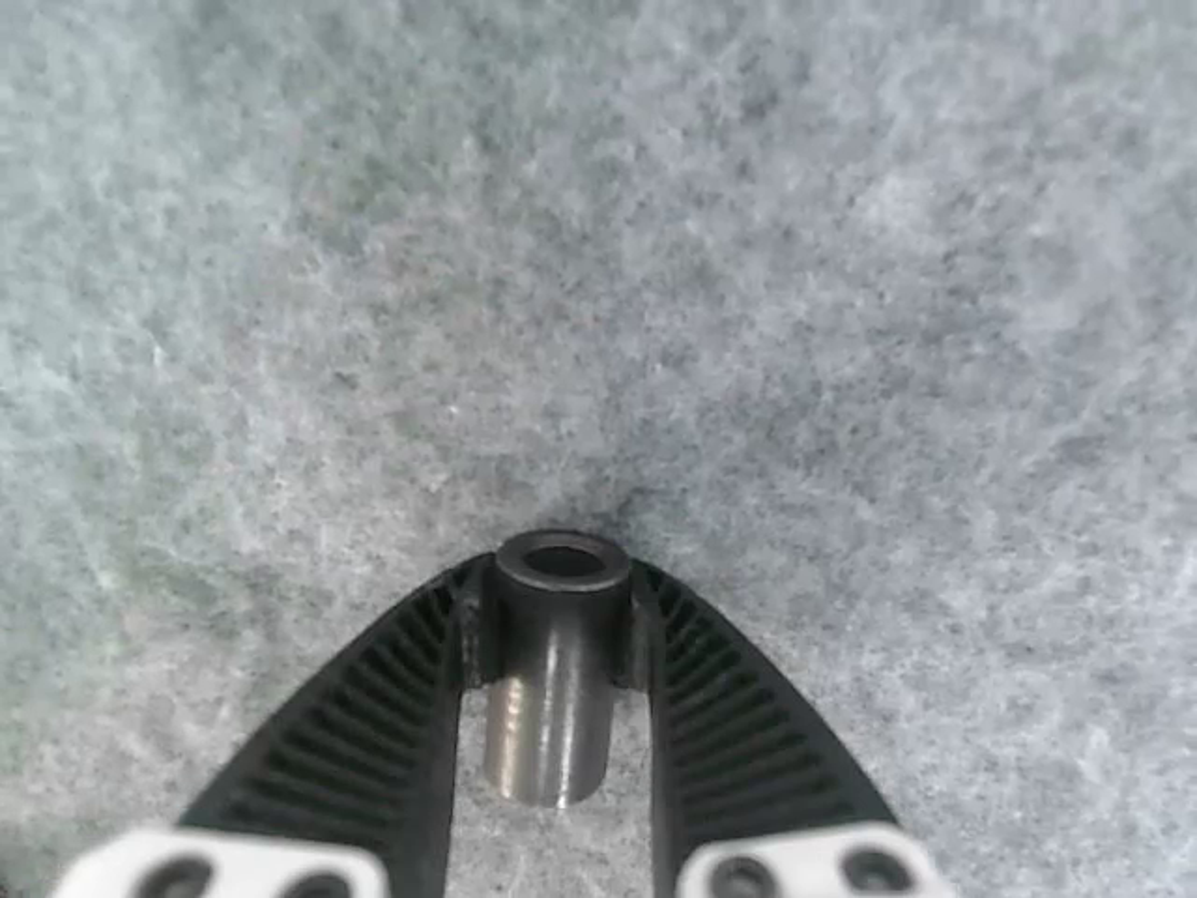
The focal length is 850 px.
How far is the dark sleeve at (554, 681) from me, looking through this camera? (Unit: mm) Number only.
112
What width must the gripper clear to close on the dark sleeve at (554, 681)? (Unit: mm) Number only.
16
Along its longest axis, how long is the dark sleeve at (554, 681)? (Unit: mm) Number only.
38
